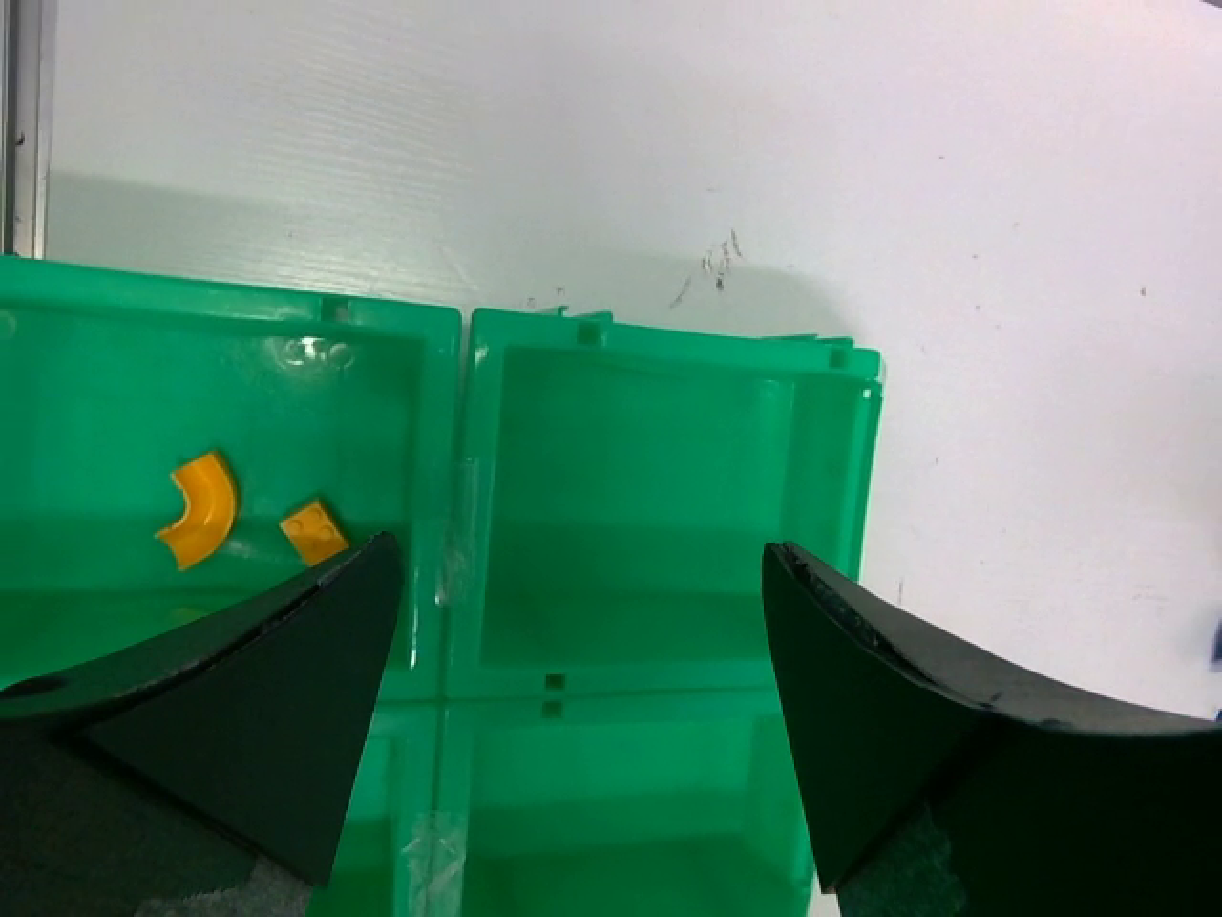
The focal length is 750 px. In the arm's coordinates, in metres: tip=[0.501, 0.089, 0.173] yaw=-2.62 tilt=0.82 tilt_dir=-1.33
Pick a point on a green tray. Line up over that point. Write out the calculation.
Green tray: at (459, 478)
Spot straight below the gripper: (484, 466)
Gap right in the image ≈ -0.017 m
Gap up in the image ≈ 0.005 m
Image right, in the arm's axes = (cos(yaw), sin(yaw)) = (cos(-2.62), sin(-2.62)) = (-0.867, -0.498)
Image up, in the arm's axes = (-sin(yaw), cos(yaw)) = (0.498, -0.867)
Move = gap right * image right + gap up * image up = -0.017 * (-0.867, -0.498) + 0.005 * (0.498, -0.867) = (0.017, 0.004) m
New position = tip + move = (0.501, 0.089) + (0.017, 0.004) = (0.518, 0.093) m
Length of the move = sqrt(0.017^2 + 0.004^2) = 0.017 m
Lined up to begin with (within 0.02 m)? 0.017 < 0.02, so yes
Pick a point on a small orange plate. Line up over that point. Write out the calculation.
Small orange plate: at (312, 530)
Spot straight below the gripper: (484, 466)
Gap right in the image ≈ -0.065 m
Gap up in the image ≈ -0.021 m
Image right, in the arm's axes = (cos(yaw), sin(yaw)) = (cos(-2.62), sin(-2.62)) = (-0.867, -0.498)
Image up, in the arm's axes = (-sin(yaw), cos(yaw)) = (0.498, -0.867)
Move = gap right * image right + gap up * image up = -0.065 * (-0.867, -0.498) + (-0.021) * (0.498, -0.867) = (0.046, 0.051) m
New position = tip + move = (0.501, 0.089) + (0.046, 0.051) = (0.547, 0.140) m
Length of the move = sqrt(0.046^2 + 0.051^2) = 0.069 m
Lined up to begin with (within 0.02 m)? 0.069 >= 0.02, so no
